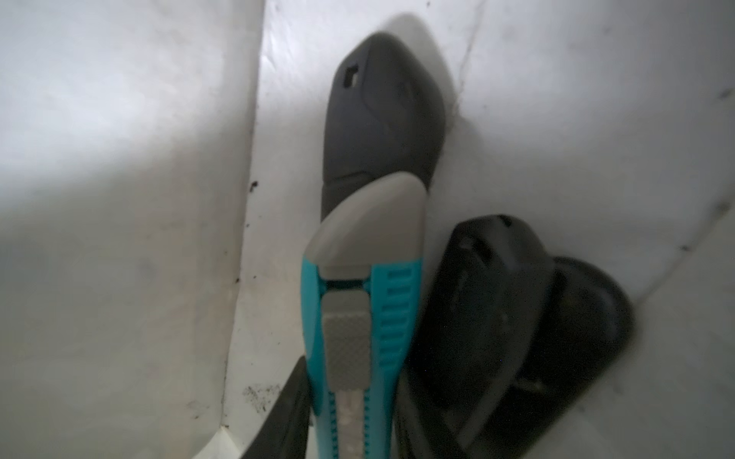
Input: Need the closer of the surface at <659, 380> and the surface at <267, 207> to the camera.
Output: The surface at <659, 380>
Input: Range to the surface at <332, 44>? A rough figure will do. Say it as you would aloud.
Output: Eight centimetres
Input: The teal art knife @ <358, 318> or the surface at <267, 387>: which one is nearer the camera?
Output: The teal art knife @ <358, 318>
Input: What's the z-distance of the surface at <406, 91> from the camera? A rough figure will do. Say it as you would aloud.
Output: Seven centimetres
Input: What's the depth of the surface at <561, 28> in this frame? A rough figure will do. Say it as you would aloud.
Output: Six centimetres
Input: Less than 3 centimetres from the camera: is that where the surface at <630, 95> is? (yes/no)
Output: No
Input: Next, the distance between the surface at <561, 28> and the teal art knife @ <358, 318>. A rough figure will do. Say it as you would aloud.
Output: Eight centimetres
